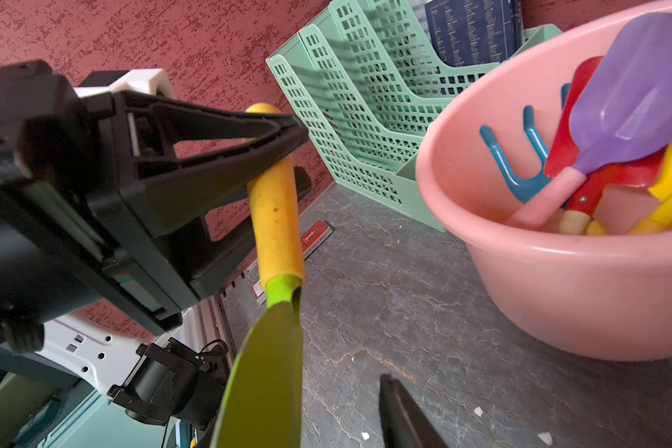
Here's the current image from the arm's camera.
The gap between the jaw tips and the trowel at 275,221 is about 6.4 cm.
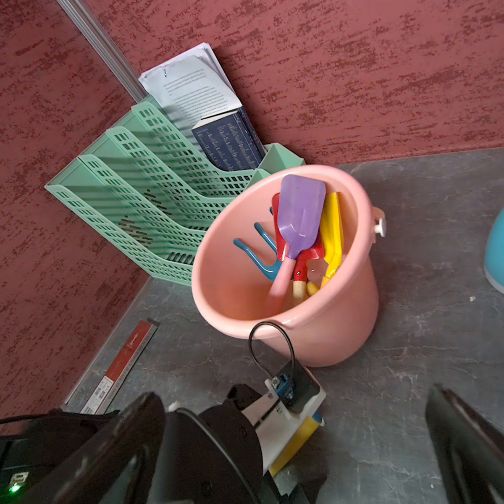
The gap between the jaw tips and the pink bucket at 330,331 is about 21.5 cm.
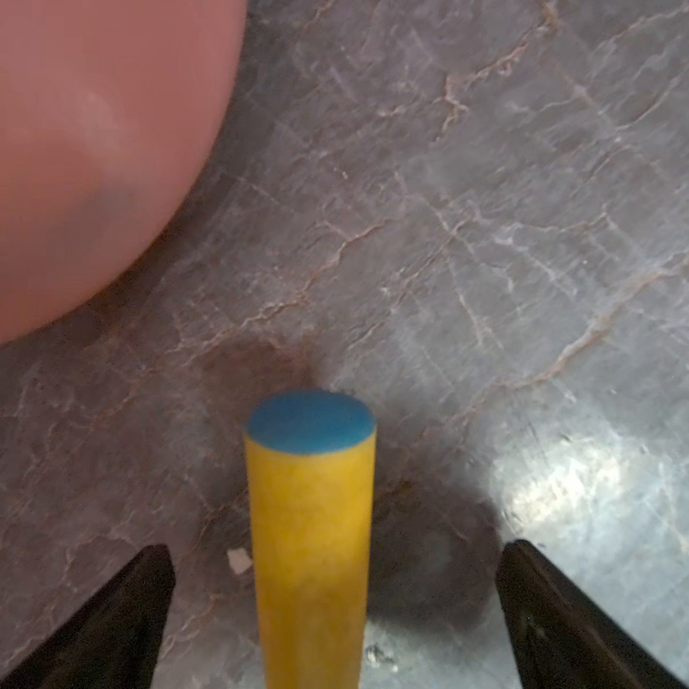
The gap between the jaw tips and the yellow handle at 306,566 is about 2.6 cm.
